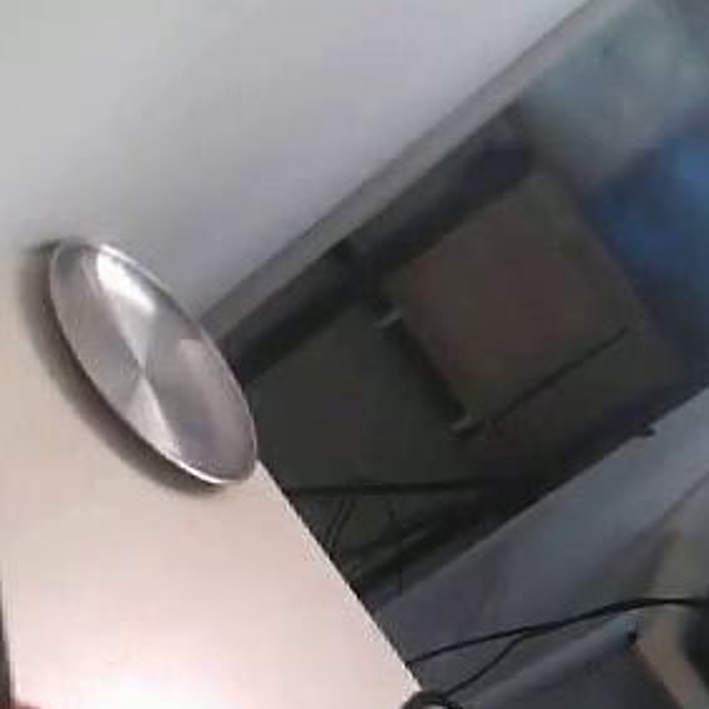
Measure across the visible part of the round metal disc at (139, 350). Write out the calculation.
True span ≈ 20.5 cm
Edge pixels: (51, 255), (252, 470)
Span in pixels = √((252 - 51)² + (470 - 255)²) = 294 px
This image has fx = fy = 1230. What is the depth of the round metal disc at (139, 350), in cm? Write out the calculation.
Distance from the camera = focal length · true span / span in pixels = 1230 · 20.5 / 294 = 85.8 cm
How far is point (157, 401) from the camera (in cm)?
84.8
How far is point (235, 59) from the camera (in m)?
0.767
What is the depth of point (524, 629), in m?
2.054
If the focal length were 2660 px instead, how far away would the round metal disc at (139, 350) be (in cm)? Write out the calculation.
Distance from the camera = focal length · true span / span in pixels = 2660 · 20.5 / 294 = 185.5 cm
